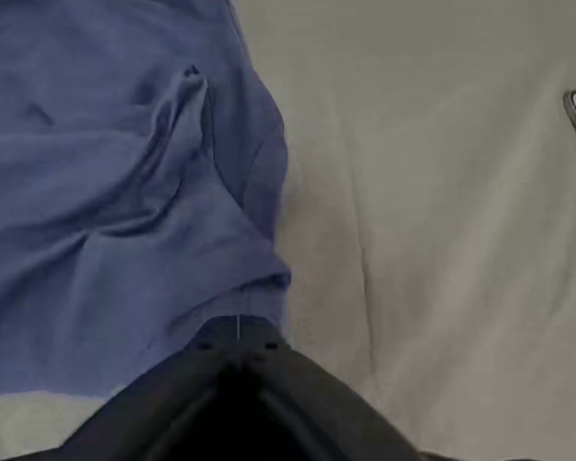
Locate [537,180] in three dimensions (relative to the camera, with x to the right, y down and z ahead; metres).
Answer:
(0.148, -0.022, 0.223)

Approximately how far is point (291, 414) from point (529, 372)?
15.7 cm

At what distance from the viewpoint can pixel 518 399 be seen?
0.173 m

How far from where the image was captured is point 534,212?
21.4cm

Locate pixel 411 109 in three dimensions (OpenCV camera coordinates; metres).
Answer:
(0.076, -0.070, 0.242)

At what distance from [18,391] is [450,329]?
0.648 feet

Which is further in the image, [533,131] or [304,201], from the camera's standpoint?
[533,131]

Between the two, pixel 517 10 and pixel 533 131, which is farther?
pixel 517 10

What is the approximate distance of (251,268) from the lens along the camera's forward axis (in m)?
0.179

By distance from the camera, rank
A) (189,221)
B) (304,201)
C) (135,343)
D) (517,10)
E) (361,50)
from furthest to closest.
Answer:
(517,10) > (361,50) > (304,201) > (189,221) > (135,343)

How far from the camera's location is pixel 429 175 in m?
0.223

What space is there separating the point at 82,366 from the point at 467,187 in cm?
21.0

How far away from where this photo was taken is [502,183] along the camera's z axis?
222mm

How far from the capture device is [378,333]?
0.613 ft

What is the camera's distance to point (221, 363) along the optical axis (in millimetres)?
93

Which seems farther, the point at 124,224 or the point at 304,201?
the point at 304,201

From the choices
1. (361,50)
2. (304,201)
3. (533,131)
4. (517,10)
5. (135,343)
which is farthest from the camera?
(517,10)

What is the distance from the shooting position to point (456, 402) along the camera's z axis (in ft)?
0.571

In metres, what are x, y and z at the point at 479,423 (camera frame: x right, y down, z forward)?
(0.085, 0.089, 0.169)

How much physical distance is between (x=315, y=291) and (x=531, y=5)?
12.21 inches

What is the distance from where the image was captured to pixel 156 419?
73 millimetres

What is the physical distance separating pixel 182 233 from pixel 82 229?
0.165ft

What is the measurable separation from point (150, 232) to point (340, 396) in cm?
13.1
